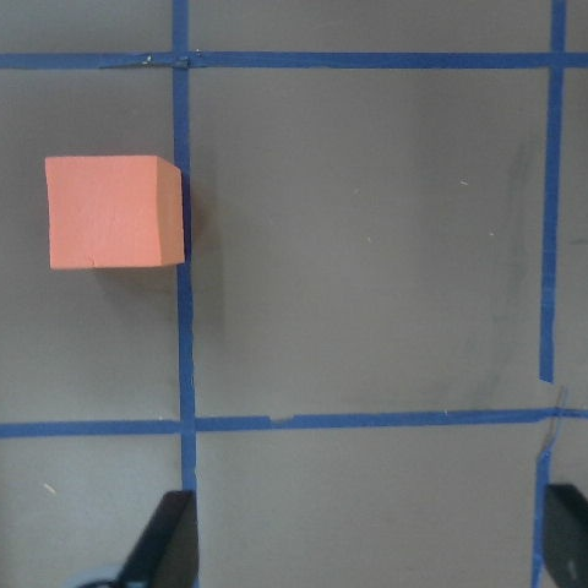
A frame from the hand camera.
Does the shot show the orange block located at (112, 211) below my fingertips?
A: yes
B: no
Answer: B
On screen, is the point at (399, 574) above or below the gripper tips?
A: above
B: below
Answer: B
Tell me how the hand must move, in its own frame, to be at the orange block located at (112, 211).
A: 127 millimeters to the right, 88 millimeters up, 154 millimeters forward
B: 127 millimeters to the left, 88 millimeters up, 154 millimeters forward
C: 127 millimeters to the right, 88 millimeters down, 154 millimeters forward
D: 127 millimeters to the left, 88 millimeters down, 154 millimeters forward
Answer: B
